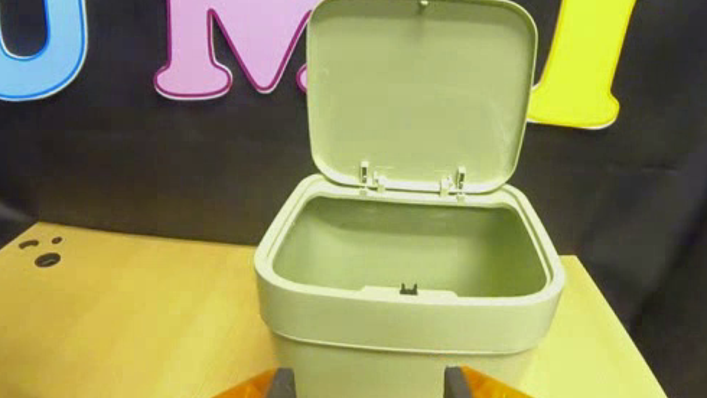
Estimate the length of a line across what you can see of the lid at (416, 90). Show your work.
Real size ≈ 19.1 cm
Edge pixels: (308, 86), (528, 96)
Size in the image = √((528 − 308)² + (96 − 86)²) = 220 px
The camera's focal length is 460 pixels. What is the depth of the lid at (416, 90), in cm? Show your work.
Distance from the camera = focal length × real size / size in the image = 460 × 19.1 / 220 = 39.9 cm
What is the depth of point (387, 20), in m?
0.36
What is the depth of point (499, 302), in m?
0.25
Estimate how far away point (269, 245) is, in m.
0.30
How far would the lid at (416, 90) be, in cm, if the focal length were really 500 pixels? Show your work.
Distance from the camera = focal length × real size / size in the image = 500 × 19.1 / 220 = 43.4 cm
